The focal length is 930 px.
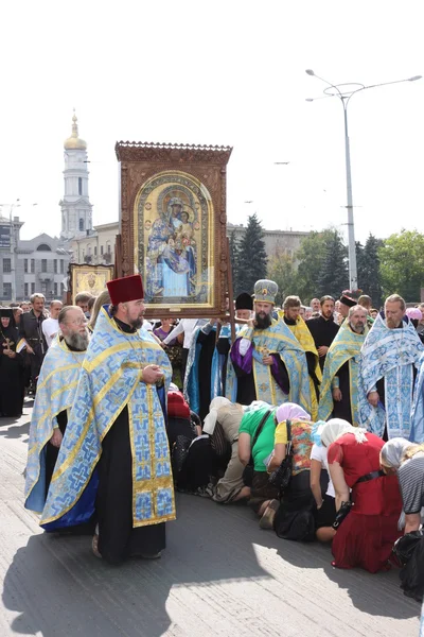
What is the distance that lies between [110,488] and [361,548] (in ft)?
5.54

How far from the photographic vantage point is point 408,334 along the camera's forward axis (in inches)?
348

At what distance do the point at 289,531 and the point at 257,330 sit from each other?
10.4ft

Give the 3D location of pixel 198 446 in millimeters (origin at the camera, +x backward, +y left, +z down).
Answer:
(-8305, 119, 1146)

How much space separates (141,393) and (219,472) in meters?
2.40

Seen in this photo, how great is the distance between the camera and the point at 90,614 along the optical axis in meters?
5.17

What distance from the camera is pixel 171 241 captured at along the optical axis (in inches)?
372

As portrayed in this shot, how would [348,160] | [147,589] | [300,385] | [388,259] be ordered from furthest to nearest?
1. [388,259]
2. [348,160]
3. [300,385]
4. [147,589]

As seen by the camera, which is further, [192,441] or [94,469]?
[192,441]

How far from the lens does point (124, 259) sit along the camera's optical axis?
30.3 ft

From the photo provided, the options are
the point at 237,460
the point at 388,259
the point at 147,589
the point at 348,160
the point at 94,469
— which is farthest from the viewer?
the point at 388,259

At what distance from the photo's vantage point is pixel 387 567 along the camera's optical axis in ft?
19.9

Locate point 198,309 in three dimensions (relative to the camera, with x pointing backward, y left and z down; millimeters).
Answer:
(-9484, 136, -92)

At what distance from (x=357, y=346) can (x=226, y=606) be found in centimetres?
504

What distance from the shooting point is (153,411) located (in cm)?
632

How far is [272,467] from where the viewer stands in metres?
7.17

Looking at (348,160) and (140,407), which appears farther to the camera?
(348,160)

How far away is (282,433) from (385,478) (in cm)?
126

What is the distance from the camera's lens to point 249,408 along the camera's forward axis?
8023 millimetres

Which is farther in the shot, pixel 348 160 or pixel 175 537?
pixel 348 160

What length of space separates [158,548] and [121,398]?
1.03 m

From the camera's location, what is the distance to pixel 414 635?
190 inches

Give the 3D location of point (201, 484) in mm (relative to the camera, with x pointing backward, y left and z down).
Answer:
(-8398, 91, 1505)
